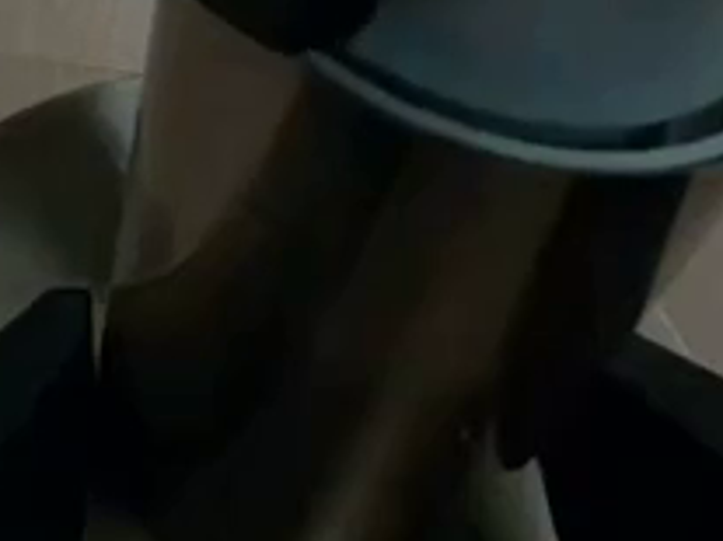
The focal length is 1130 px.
Input: Point 183,249 closer than 2 inches to the lens? (yes/no)
Output: No.
Input: Could you estimate how far point 340,50 is from the camera? Report lengths in inches.
Output: 2.4
Input: what is distance of point 284,431 to the camera
Report lengths in inches.
Output: 3.3
Input: Depth to point 330,301, please. Report lengths in inches.
Output: 2.8
Input: depth check: point 721,403 vs point 396,26, which is farther
Output: point 721,403
